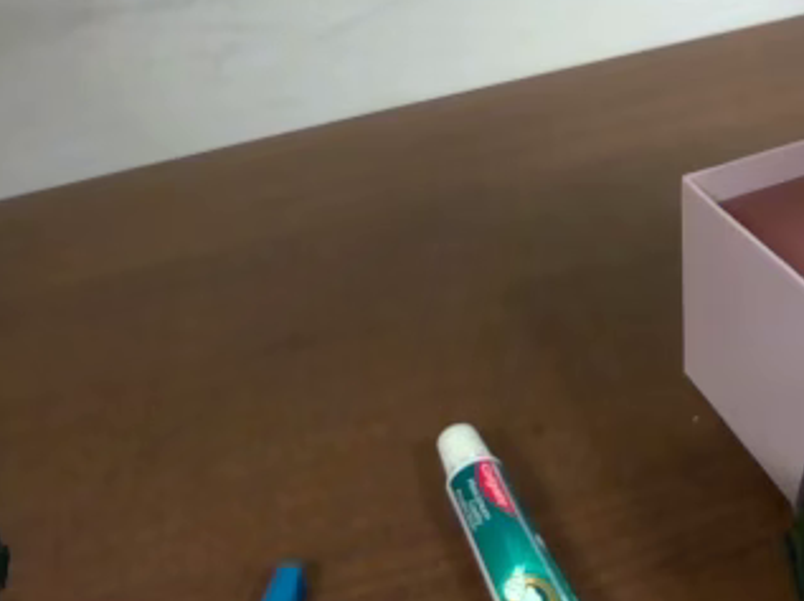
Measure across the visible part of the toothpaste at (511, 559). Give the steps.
Actual size ≈ 2.0 cm
Edge pixels: (485, 575), (542, 542)
Size in pixels = √((542 − 485)² + (575 − 542)²) = 66 px
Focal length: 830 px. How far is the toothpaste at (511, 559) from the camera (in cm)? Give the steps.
Depth = focal length × actual size / size in pixels = 830 × 2.0 / 66 = 25.2 cm
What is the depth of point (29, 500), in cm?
34.2
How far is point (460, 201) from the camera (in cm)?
48.3
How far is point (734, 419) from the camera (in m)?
0.302
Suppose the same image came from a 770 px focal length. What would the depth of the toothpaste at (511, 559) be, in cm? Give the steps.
Depth = focal length × actual size / size in pixels = 770 × 2.0 / 66 = 23.3 cm
